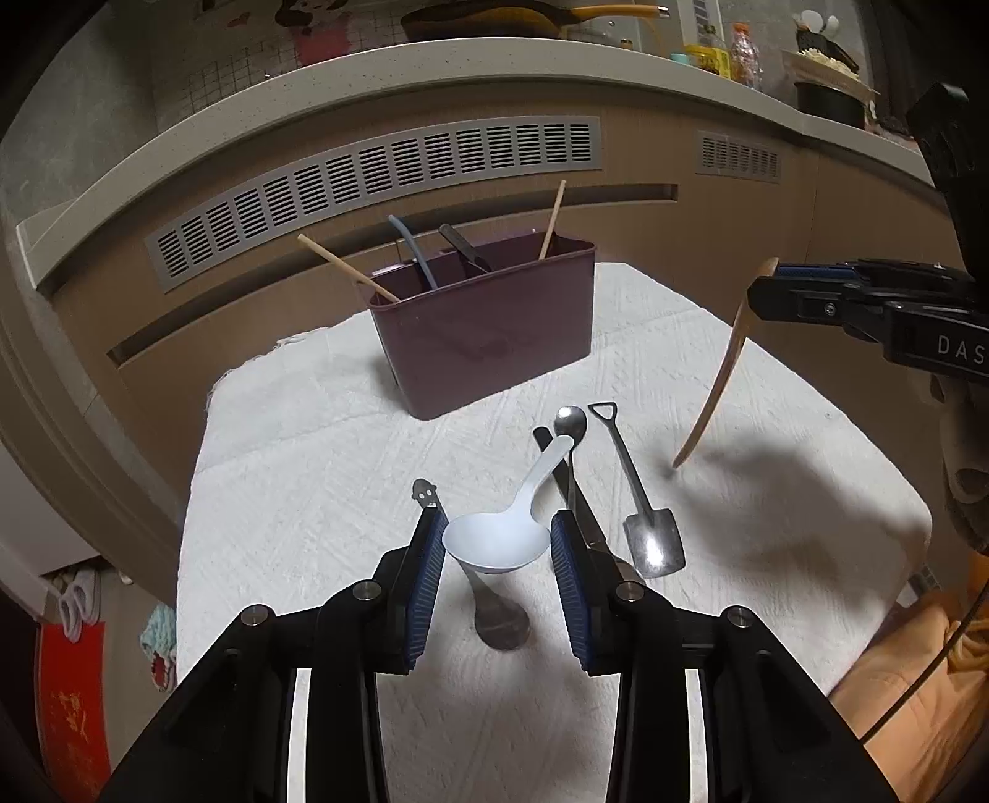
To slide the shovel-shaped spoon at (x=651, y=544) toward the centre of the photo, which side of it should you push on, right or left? right
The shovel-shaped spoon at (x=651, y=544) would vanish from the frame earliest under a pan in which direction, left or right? left
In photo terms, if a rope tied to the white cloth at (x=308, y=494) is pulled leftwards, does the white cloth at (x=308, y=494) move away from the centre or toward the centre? away from the centre
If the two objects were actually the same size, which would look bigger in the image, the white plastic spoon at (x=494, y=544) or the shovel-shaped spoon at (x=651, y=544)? the white plastic spoon
